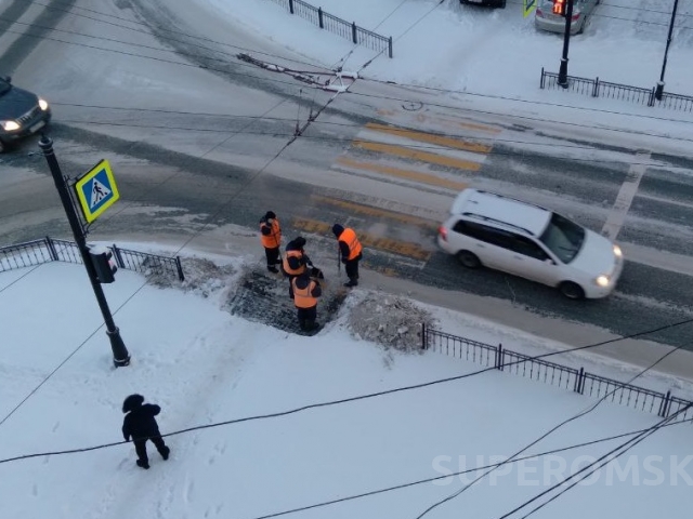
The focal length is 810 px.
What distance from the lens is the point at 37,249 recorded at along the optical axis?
1675 cm

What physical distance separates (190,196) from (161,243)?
183cm

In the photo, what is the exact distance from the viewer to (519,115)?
20938mm

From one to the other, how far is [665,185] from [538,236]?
4903 mm

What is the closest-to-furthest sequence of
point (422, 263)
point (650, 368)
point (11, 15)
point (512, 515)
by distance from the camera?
point (512, 515), point (650, 368), point (422, 263), point (11, 15)

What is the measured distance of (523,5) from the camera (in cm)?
2582

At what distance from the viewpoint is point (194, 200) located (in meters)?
18.3

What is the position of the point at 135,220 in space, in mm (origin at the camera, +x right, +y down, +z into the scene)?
(-4674, -877, 17878)

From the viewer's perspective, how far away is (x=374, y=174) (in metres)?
18.8

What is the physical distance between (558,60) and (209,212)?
11.5m

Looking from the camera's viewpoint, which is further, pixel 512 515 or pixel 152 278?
pixel 152 278

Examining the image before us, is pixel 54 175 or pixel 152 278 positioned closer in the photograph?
pixel 54 175

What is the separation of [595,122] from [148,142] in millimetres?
11269

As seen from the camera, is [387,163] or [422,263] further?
[387,163]

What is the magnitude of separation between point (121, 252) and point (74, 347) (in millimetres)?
2861

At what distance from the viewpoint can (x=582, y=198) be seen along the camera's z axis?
17.8m

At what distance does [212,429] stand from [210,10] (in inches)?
699

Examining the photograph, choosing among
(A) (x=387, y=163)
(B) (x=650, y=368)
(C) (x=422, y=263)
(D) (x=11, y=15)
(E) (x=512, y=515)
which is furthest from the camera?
(D) (x=11, y=15)

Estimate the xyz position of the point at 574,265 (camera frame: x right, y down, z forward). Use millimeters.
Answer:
(4146, 108, 14829)

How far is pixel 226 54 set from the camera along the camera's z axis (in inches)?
951

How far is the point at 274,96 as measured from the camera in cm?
2195

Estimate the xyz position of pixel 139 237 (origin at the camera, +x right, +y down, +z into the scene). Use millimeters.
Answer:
(-4465, -478, 17351)

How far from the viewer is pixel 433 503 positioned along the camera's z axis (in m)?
11.4
